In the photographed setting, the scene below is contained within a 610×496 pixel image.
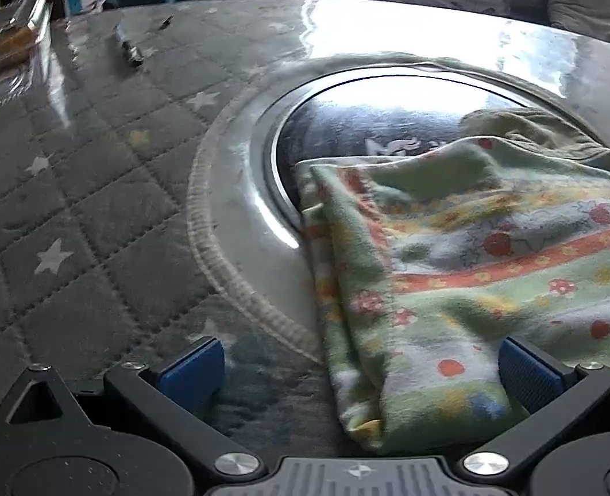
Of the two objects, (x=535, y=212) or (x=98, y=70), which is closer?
(x=535, y=212)

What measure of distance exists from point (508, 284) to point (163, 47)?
1.247 ft

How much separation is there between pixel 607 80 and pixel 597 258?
0.348 m

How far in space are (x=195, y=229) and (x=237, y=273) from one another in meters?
0.038

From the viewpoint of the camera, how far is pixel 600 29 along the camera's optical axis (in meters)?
1.396

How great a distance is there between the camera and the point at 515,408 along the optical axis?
12.6 cm

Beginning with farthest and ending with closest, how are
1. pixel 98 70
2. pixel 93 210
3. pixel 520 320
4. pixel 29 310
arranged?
pixel 98 70 → pixel 93 210 → pixel 29 310 → pixel 520 320

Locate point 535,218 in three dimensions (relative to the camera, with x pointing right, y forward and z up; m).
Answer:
(0.113, 0.189, 0.015)

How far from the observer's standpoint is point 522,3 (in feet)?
5.144

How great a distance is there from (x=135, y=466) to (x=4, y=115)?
388 millimetres

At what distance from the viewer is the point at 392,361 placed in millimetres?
140

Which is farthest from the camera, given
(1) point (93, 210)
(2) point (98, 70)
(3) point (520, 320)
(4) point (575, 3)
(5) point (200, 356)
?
(4) point (575, 3)

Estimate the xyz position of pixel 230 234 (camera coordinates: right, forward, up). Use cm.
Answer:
(-3.8, 21.2, 0.7)

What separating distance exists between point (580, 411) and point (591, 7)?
7.175ft

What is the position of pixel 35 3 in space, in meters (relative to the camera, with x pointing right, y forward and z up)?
(-0.304, 0.338, 0.256)

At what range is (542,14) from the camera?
1576 mm

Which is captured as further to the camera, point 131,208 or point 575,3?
point 575,3

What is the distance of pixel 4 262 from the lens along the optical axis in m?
0.197

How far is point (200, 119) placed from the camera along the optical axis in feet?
0.930

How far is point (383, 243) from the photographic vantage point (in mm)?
188

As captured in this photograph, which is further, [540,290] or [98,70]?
[98,70]

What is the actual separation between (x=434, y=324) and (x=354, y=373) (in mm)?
35

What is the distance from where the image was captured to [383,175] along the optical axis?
0.711 feet
